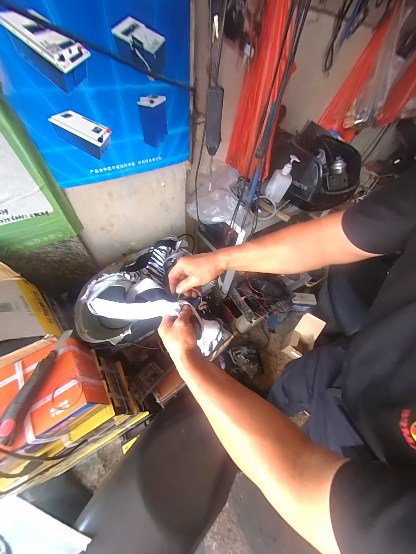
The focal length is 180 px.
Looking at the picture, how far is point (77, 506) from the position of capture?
710 mm

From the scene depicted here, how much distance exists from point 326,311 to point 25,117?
1.494m

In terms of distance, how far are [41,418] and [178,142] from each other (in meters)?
0.714

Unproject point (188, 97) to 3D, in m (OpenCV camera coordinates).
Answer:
(-0.049, -0.459, 0.470)

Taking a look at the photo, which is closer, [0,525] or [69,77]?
[69,77]

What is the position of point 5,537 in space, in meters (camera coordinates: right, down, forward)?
(-0.564, 0.724, 0.511)

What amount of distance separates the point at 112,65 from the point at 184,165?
272mm

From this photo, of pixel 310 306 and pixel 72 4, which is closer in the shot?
pixel 72 4

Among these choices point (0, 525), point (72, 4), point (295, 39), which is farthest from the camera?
point (0, 525)

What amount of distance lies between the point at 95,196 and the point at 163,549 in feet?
3.217

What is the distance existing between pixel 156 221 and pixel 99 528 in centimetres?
92.8

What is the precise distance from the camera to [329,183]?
727 millimetres

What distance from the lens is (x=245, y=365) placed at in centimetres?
109.0

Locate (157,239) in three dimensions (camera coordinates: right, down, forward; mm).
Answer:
(-206, -152, 743)

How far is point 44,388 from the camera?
1.215 feet

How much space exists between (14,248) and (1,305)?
0.513 ft

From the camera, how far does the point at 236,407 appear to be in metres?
0.259

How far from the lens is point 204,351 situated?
467 mm

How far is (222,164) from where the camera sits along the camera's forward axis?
803mm

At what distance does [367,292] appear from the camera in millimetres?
974

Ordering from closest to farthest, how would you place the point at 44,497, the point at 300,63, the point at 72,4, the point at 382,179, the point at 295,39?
the point at 72,4 < the point at 295,39 < the point at 44,497 < the point at 300,63 < the point at 382,179

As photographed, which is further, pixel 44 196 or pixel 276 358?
pixel 276 358

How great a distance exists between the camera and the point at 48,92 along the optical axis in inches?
12.98
